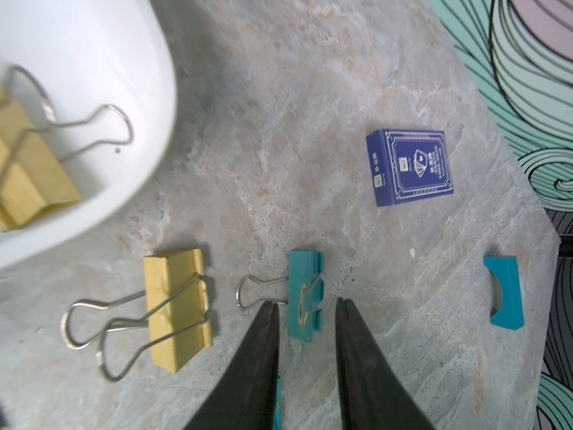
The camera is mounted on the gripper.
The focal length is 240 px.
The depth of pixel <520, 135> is 33 centimeters.
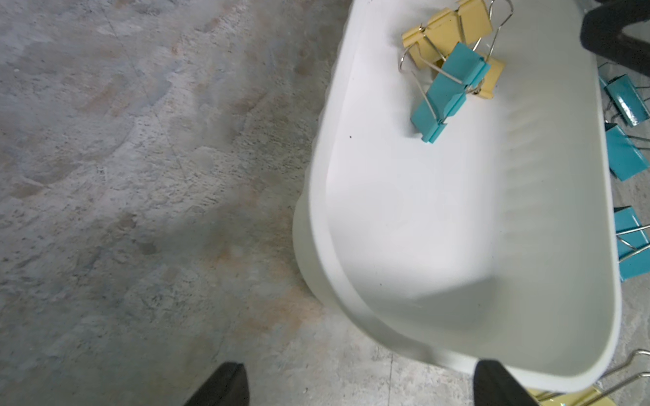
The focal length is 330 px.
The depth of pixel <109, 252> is 14 centimeters.
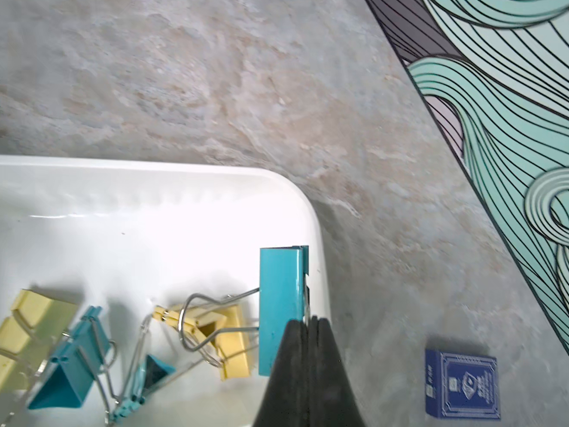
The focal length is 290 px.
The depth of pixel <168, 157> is 28 centimeters.
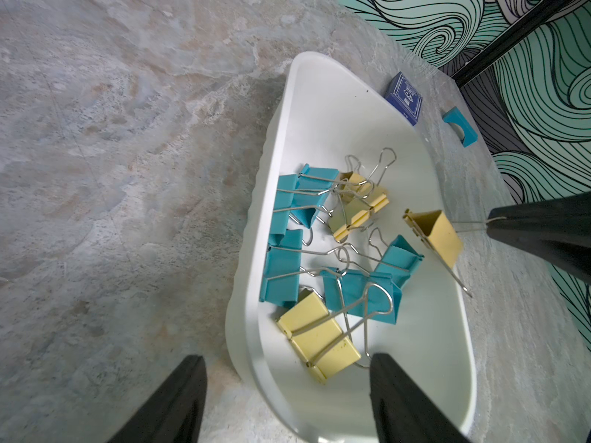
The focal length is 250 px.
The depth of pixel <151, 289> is 14 centimeters.
